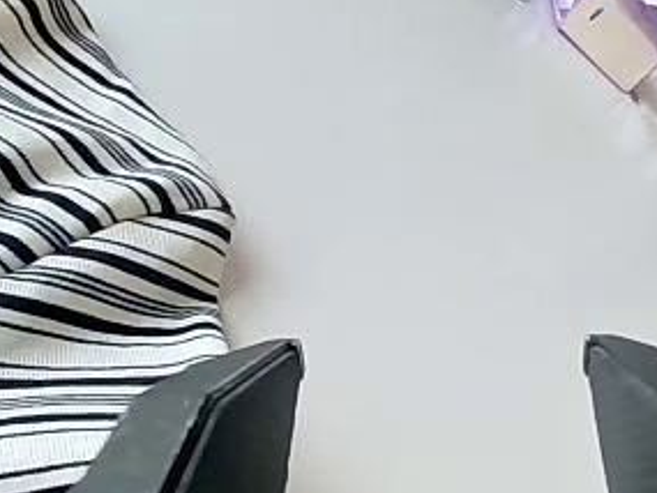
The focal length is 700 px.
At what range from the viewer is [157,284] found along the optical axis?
0.196m

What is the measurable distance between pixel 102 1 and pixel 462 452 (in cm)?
20.3

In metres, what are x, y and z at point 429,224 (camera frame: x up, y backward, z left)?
(0.010, -0.312, -0.045)

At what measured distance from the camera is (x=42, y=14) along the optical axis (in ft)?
0.775

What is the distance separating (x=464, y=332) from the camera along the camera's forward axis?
0.281m

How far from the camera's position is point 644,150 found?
1.910 feet

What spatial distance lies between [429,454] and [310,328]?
59 millimetres

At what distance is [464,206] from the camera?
0.339 meters

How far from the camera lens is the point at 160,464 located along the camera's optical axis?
2.72 inches

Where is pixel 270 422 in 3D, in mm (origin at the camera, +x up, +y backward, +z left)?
(-24, -95, 8)

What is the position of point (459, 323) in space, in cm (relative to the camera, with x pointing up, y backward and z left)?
(-3.2, -28.2, -5.4)

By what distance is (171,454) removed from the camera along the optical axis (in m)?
0.070

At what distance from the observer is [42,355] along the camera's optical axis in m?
0.170

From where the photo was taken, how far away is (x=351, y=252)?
270 millimetres

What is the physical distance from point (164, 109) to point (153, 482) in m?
0.206

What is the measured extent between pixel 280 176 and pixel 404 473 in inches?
4.70
